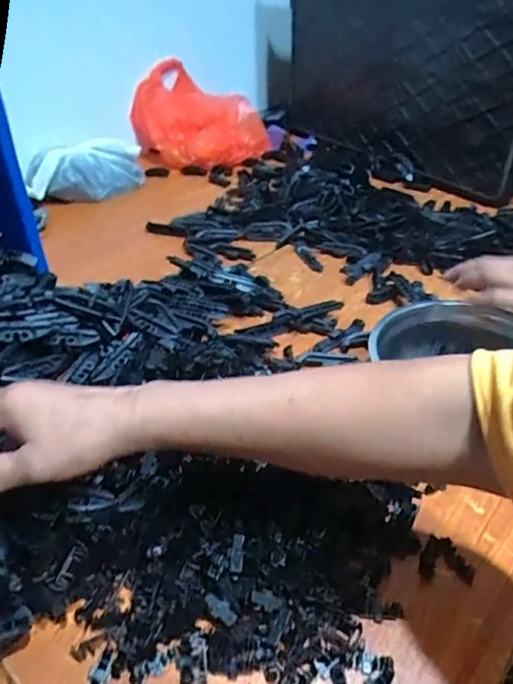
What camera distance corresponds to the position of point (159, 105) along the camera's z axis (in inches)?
46.32

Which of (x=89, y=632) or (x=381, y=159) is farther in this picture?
(x=381, y=159)

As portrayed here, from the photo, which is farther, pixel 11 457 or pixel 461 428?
pixel 11 457

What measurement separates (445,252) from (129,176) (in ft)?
1.986

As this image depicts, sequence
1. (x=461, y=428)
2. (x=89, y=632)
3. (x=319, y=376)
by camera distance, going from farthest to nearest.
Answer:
(x=89, y=632)
(x=319, y=376)
(x=461, y=428)

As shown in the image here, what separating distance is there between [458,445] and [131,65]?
3.803ft

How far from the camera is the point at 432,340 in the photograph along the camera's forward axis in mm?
608

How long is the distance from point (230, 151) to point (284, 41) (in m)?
0.460

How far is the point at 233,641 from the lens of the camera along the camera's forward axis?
357mm

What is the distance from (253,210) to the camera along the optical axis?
88.2 cm

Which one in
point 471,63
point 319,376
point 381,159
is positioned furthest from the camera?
point 381,159

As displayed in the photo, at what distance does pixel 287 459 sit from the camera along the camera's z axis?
33.6cm

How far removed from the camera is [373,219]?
2.765 ft

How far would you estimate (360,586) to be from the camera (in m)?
0.389

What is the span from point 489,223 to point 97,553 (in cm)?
78.4

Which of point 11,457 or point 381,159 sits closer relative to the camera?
point 11,457

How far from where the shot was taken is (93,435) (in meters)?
0.332

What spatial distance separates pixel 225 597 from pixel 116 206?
820 millimetres

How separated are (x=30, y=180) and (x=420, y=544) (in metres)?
0.885

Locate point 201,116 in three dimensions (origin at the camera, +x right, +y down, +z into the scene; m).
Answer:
(-0.126, -0.518, 1.215)

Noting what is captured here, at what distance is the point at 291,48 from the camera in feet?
4.486

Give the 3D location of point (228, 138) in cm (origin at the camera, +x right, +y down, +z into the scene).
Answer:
(-6.0, -43.3, 112.4)

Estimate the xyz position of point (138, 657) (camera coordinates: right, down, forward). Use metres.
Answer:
(-0.078, 0.209, 0.351)
